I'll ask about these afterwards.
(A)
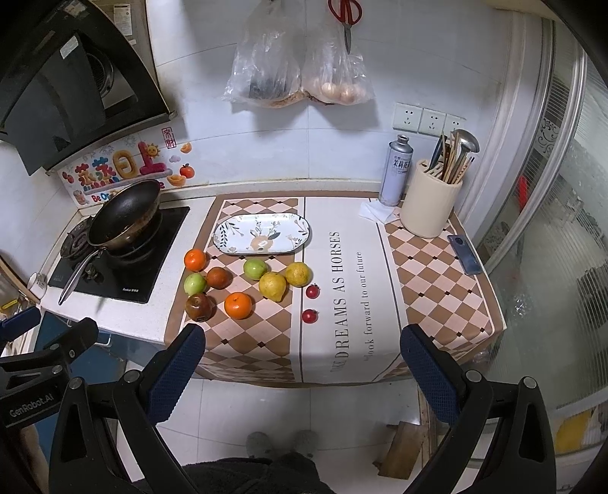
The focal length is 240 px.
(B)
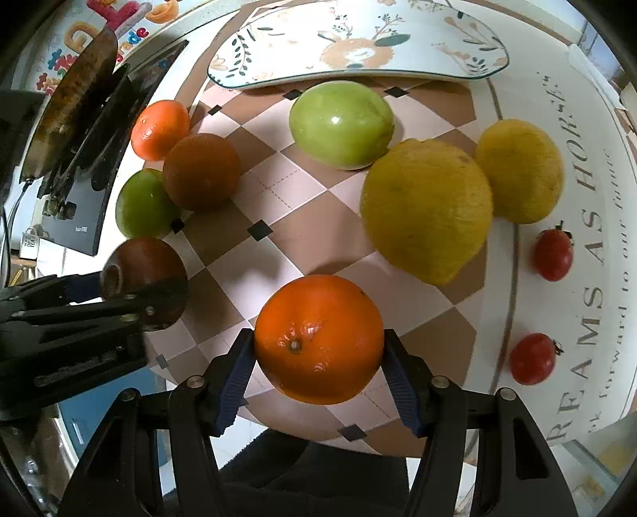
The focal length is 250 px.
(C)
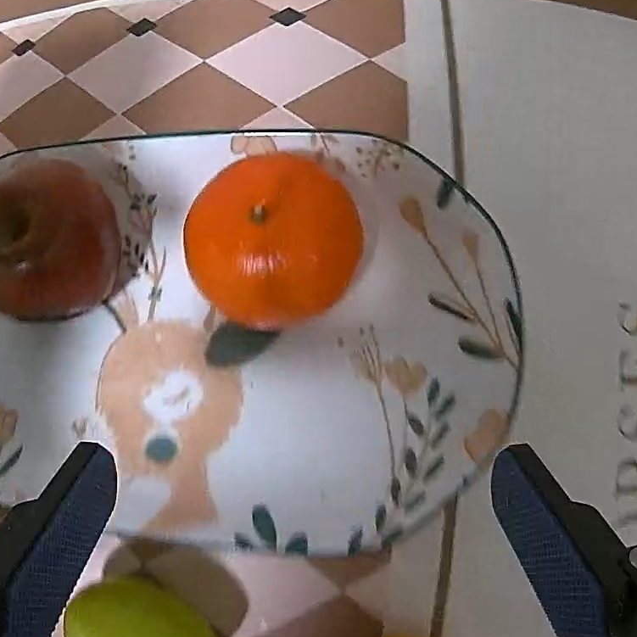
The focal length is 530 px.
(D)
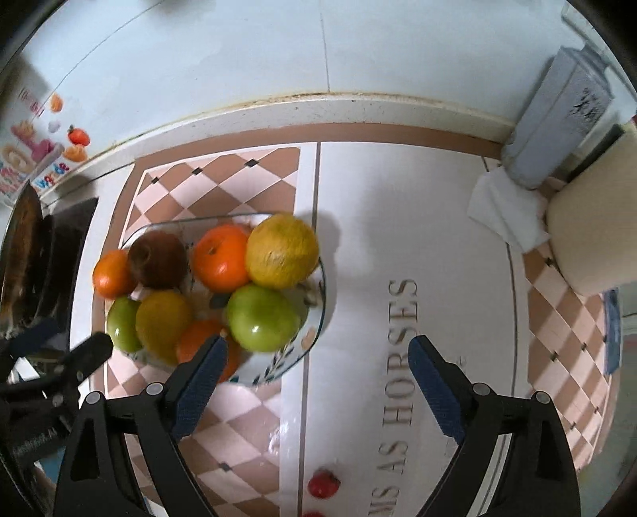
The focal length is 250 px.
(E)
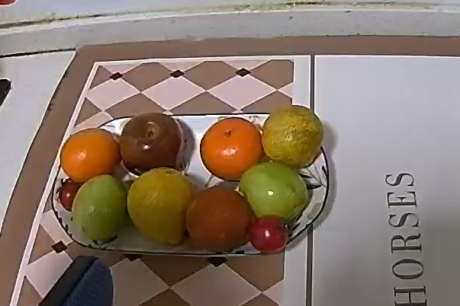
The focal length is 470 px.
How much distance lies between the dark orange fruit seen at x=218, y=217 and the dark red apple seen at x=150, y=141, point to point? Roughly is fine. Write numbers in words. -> Eleven centimetres
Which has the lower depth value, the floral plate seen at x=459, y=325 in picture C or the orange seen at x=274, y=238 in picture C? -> The orange
